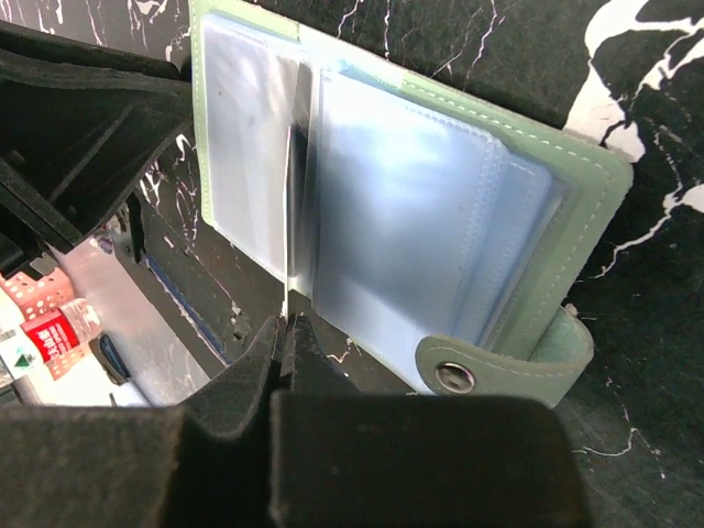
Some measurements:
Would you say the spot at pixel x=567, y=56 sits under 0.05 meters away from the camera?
No.
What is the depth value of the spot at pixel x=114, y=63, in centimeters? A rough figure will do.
Roughly 18 centimeters.
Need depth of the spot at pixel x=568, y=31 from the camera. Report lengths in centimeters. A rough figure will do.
Roughly 10 centimeters.
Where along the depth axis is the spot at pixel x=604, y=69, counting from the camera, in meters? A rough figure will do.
Roughly 0.10 meters.
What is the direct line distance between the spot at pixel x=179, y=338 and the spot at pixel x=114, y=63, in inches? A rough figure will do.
It's about 10 inches.
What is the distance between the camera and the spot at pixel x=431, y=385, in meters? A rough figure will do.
It's about 0.13 meters away.
